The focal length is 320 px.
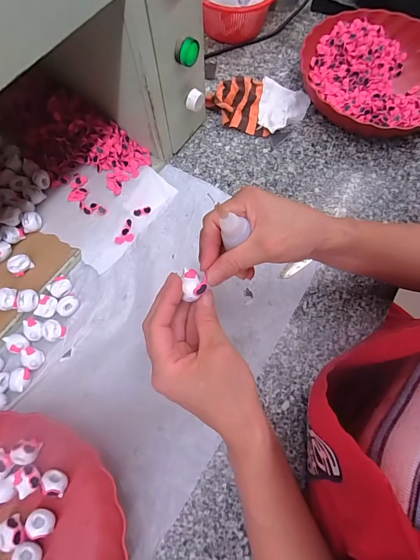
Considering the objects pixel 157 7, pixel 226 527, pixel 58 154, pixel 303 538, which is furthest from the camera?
pixel 58 154

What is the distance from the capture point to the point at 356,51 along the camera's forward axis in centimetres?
51.6

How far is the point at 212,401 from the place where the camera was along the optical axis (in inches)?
9.29

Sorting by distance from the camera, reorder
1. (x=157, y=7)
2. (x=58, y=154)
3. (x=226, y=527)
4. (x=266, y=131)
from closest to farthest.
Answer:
(x=157, y=7) < (x=226, y=527) < (x=58, y=154) < (x=266, y=131)

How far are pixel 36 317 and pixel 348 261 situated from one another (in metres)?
0.36

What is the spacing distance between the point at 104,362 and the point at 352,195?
0.40m

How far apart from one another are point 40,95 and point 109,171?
0.14m

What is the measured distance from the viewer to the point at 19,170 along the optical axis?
43.6cm

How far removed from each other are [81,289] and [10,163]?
200mm

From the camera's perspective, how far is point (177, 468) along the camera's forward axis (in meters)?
0.35

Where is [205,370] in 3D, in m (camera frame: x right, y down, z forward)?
(-0.003, 0.064, 0.237)

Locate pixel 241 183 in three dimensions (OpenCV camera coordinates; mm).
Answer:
(46, -143, 468)

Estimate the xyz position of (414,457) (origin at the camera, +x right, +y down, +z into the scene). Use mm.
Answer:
(118, 101, 189)

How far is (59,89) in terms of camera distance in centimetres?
44.8

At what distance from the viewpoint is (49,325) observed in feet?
1.25

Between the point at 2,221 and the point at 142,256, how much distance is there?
171mm

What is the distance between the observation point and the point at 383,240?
0.30 m

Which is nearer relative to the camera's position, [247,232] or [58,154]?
[247,232]

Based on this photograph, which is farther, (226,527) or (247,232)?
(226,527)

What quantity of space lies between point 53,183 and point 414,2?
26.63 inches

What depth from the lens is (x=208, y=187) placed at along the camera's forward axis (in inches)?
18.27

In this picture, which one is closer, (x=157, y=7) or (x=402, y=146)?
(x=157, y=7)

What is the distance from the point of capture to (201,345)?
0.25 metres
